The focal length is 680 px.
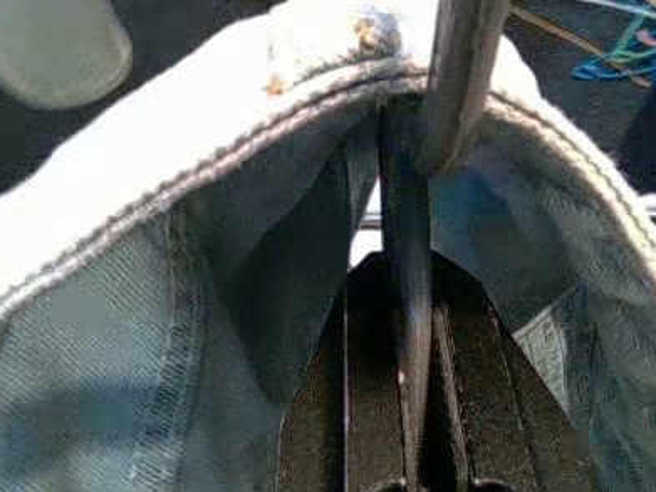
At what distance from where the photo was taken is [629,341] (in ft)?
0.283

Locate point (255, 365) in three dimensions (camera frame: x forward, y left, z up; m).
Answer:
(0.127, 0.013, -0.021)

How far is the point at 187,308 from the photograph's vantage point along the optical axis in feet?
0.377

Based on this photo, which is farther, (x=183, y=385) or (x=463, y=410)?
(x=183, y=385)

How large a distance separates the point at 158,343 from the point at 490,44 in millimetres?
79

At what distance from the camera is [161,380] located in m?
0.118

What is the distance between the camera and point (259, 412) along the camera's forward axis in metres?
0.130

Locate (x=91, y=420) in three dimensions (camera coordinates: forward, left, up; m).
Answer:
(0.120, 0.040, -0.029)

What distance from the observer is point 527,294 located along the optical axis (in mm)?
115

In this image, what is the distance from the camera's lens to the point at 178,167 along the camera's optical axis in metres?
0.069

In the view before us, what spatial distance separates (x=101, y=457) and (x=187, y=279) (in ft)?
0.117

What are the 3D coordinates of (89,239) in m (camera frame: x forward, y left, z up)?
(0.070, 0.024, 0.001)

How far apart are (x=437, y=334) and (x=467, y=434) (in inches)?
0.44

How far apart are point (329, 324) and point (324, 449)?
0.014 meters

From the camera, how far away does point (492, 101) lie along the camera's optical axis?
67 mm

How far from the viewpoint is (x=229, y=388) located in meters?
0.125

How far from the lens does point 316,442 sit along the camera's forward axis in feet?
0.226

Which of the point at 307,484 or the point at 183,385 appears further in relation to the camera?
the point at 183,385

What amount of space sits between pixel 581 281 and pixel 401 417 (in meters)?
0.038

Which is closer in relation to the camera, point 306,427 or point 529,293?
point 306,427

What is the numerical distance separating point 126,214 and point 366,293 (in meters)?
0.029
